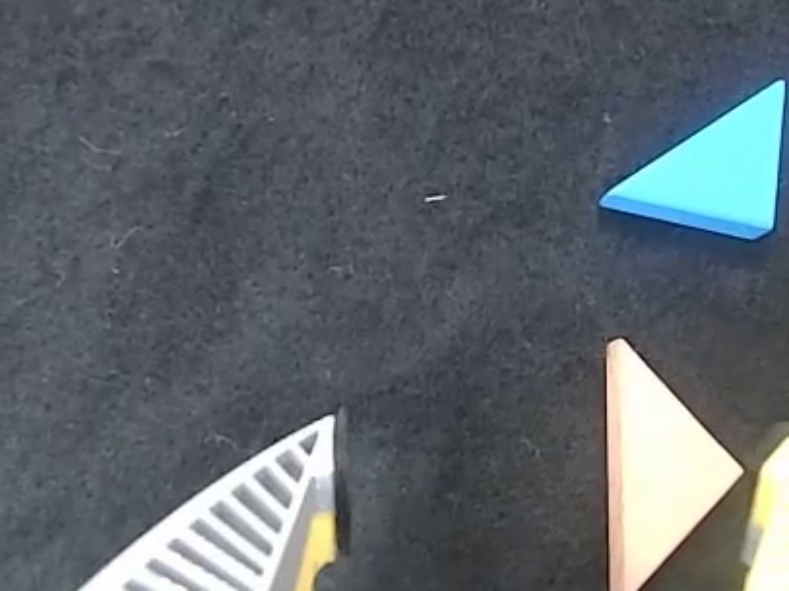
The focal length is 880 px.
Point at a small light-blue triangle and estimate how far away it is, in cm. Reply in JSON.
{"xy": [714, 167], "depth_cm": 17.6}
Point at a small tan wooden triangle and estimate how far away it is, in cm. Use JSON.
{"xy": [656, 467], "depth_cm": 16.4}
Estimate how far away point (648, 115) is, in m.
0.185
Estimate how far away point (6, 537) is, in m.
0.155
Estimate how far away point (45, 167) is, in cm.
16.7
